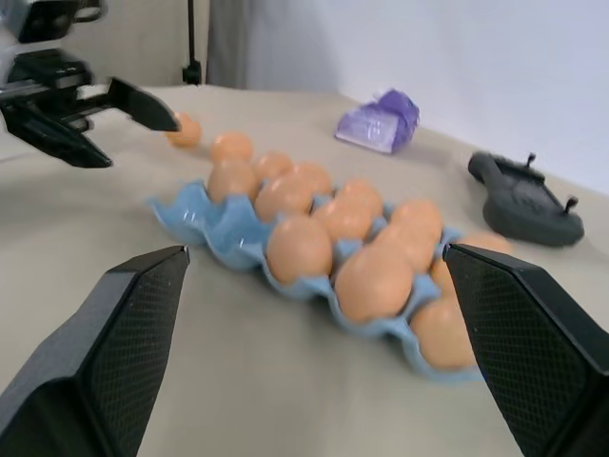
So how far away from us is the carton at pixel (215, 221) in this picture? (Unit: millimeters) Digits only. 271
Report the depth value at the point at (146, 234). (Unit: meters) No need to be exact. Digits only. 0.28
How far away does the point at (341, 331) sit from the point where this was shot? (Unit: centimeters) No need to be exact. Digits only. 23
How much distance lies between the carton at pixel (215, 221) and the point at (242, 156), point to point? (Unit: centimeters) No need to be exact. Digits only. 15
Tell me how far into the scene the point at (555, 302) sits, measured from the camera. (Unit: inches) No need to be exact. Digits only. 3
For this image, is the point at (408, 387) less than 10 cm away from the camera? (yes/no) No
